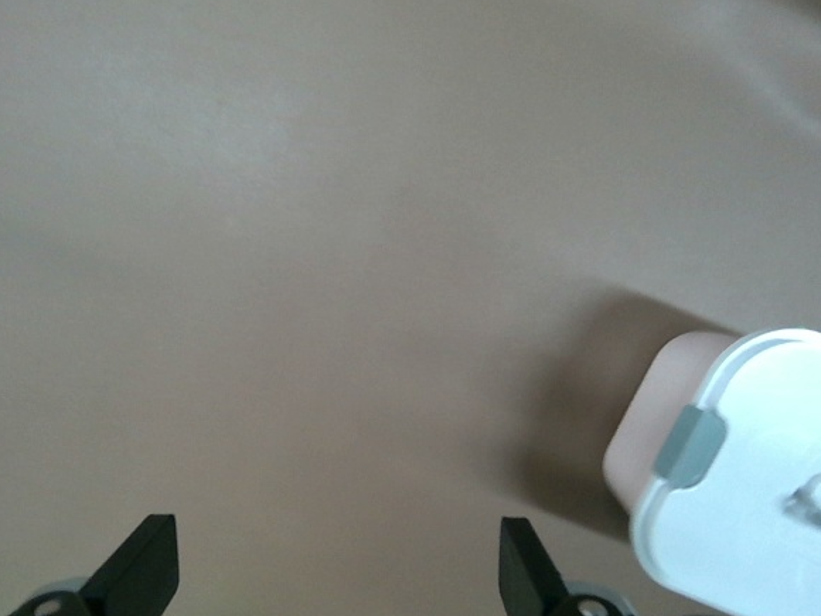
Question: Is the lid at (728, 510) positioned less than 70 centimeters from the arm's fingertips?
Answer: Yes

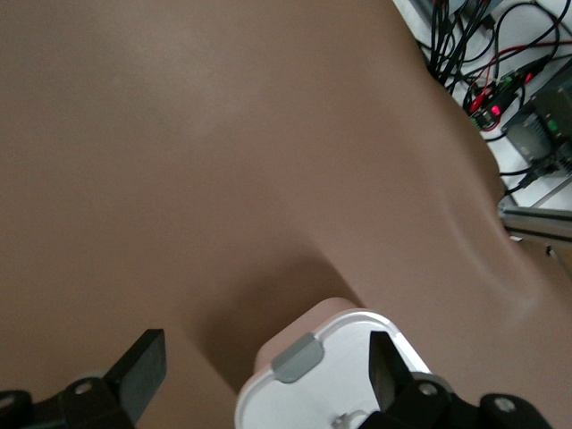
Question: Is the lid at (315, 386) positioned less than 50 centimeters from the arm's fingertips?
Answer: Yes

